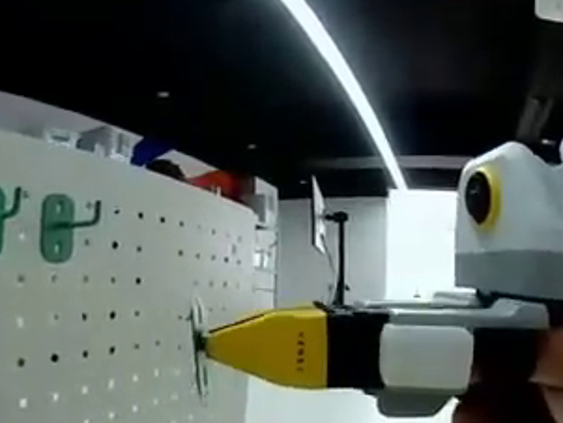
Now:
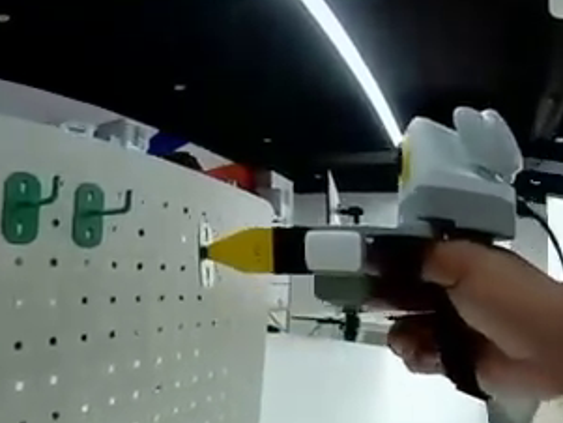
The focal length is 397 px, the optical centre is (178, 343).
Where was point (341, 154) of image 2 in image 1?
[326, 159]
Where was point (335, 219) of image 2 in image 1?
[320, 225]
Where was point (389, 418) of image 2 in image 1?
out of view
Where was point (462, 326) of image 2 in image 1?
moved
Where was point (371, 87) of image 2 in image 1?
[355, 91]
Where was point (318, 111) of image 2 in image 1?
[303, 117]
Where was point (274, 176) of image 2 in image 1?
[258, 183]
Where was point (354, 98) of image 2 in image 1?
[338, 103]
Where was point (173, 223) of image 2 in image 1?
[148, 234]
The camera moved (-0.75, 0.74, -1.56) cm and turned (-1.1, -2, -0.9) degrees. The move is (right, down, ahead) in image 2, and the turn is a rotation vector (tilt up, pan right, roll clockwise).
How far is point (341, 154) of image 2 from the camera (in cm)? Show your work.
Match in image 1: (326, 159)
Lens distortion: too large to triangulate
Estimated depth: about 427.7 cm
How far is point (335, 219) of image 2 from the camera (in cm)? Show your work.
Match in image 1: (320, 225)
Lens distortion: too large to triangulate
Estimated depth: about 192.9 cm
